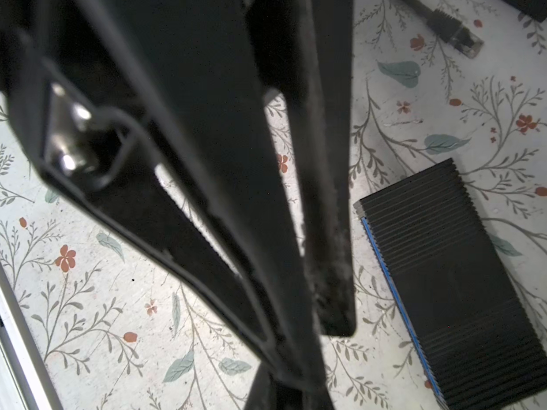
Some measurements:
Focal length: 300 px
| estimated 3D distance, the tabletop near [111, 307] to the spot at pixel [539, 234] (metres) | 0.319 |
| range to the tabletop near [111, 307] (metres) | 0.238 |
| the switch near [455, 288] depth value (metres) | 0.177 |
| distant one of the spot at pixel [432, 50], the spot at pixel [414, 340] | spot at pixel [432, 50] |
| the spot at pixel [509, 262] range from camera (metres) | 0.198 |
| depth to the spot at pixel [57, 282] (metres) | 0.247 |
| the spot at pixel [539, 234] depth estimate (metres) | 0.197 |
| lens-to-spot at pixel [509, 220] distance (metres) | 0.201 |
